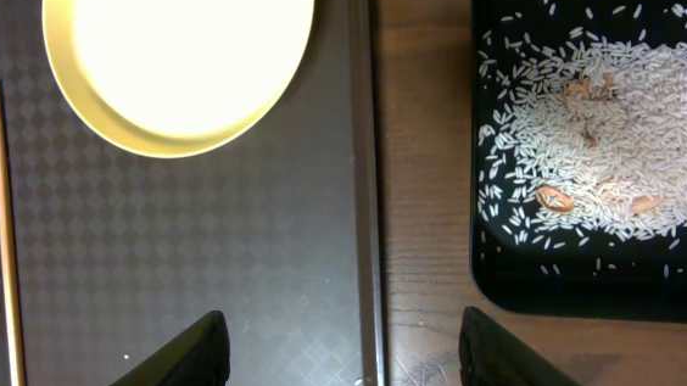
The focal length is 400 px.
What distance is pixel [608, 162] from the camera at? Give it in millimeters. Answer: Somewhere near 215 mm.
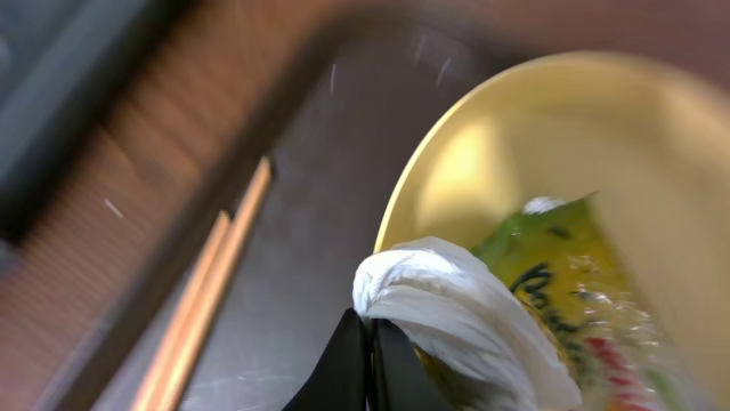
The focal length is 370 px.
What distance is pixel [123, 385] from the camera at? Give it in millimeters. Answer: Somewhere near 149 mm.
